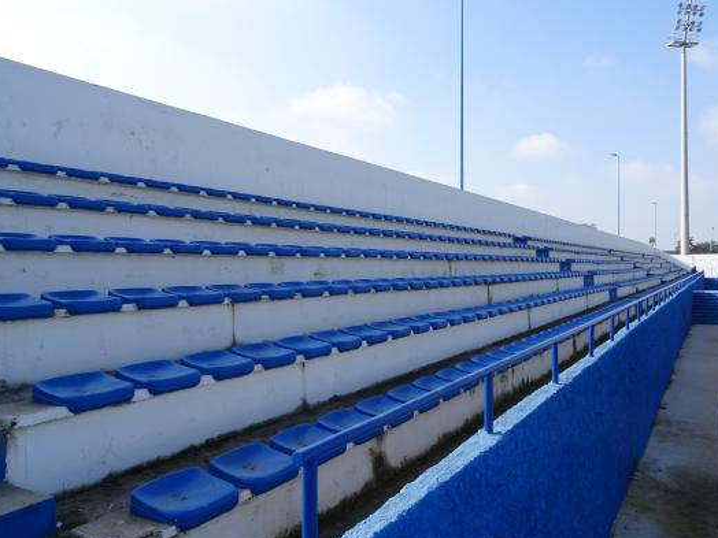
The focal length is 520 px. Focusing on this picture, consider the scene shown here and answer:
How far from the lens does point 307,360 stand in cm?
332

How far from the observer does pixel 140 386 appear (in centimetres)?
236

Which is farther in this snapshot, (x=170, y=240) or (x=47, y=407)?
(x=170, y=240)

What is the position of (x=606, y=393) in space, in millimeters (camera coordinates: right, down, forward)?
(1863, 940, 3835)

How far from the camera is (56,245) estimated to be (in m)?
3.05

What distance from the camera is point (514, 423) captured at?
2.08 meters

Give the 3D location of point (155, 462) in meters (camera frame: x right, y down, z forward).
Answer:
(-0.92, 0.88, 2.39)

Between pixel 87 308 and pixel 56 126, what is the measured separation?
281cm

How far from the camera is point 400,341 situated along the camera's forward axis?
4372mm

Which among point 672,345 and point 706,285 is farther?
point 706,285

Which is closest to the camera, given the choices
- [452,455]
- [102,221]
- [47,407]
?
[452,455]

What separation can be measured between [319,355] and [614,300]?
11.9 m

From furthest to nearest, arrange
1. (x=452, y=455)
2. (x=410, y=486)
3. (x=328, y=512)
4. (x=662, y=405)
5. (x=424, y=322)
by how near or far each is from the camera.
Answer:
(x=662, y=405)
(x=424, y=322)
(x=328, y=512)
(x=452, y=455)
(x=410, y=486)

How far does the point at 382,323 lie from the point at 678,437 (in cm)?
415

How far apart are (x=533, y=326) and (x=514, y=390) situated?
268cm

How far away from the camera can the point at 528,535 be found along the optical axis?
6.86ft

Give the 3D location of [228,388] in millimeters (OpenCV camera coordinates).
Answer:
(-687, 629, 2761)

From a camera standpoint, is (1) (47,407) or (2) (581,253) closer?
(1) (47,407)

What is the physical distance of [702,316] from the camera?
59.5 feet

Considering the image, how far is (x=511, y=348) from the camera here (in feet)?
15.6

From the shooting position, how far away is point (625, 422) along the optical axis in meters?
4.60

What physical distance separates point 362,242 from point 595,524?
459cm

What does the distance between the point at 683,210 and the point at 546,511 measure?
39.0m
